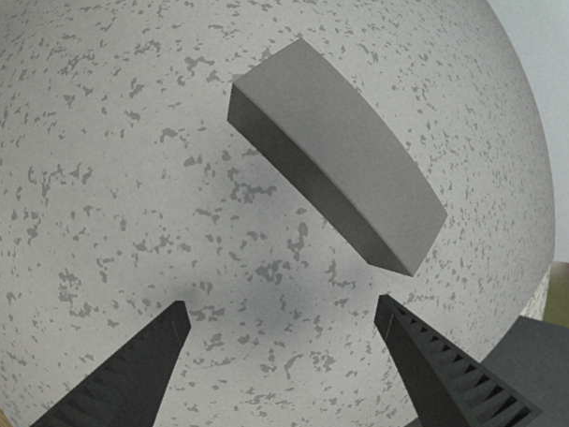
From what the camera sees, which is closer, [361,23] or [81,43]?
[81,43]

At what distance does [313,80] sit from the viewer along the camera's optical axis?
0.317 feet

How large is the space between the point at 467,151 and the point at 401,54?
118 millimetres

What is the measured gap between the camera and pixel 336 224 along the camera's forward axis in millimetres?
137

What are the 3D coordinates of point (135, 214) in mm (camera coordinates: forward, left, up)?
(114, 82, -1)

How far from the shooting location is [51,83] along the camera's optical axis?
93 mm

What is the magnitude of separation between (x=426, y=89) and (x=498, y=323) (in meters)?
0.33

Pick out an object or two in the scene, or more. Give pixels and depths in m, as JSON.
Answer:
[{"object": "block", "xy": [338, 155], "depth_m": 0.099}]

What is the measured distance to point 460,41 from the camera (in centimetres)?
21.2

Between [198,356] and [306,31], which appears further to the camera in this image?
[306,31]

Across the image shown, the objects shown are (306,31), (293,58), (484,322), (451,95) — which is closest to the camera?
(293,58)

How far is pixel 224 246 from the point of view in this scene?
0.421 feet

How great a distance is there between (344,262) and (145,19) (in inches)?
8.73

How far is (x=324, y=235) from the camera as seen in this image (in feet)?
0.47

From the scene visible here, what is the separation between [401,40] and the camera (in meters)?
0.17

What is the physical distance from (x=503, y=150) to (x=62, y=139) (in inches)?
17.94

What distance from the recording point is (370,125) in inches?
4.11

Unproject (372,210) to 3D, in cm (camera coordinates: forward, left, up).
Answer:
(10.4, -4.0, 0.2)
